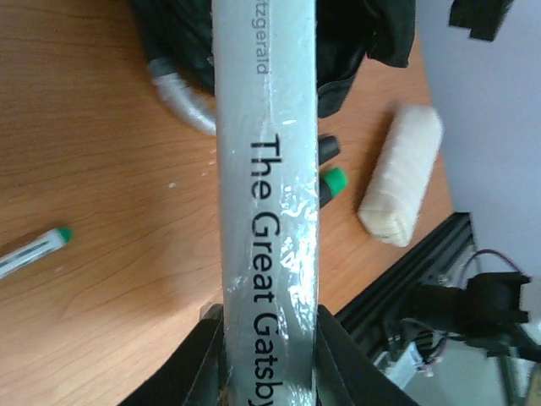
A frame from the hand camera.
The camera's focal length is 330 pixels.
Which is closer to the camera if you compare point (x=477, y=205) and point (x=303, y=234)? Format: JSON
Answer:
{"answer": "point (x=303, y=234)"}
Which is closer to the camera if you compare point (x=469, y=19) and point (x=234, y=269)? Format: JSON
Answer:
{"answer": "point (x=234, y=269)"}
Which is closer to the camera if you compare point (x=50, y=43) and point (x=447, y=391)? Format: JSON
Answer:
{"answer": "point (x=50, y=43)"}
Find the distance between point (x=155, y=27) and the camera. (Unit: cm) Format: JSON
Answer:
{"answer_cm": 22.4}
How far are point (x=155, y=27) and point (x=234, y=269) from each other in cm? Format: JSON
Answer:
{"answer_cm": 21.4}
